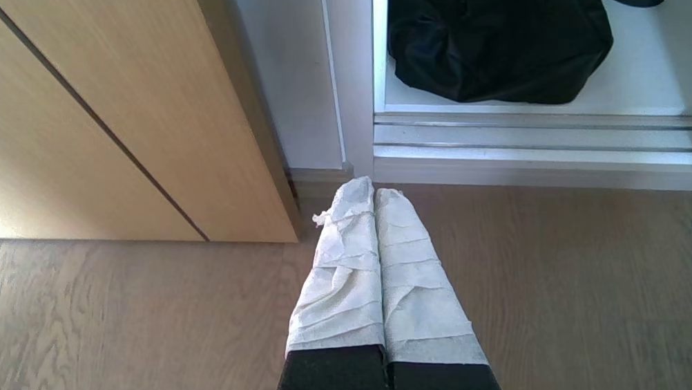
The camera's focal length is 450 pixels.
I need to know which is nearer the camera, pixel (47,52) or the bag seen at (496,37). pixel (47,52)
Kindly provide the distance between pixel (671,179) and the bag seen at (496,37). 37.7 cm
Find the depth of pixel (530,216). 78.3 cm
Quick one: how much further out is pixel (579,97) than pixel (290,30)? 30.0 cm
Find the depth of pixel (671,179). 77.1 cm
How far is pixel (175,305) from me, looking through this camera? 73.4 cm
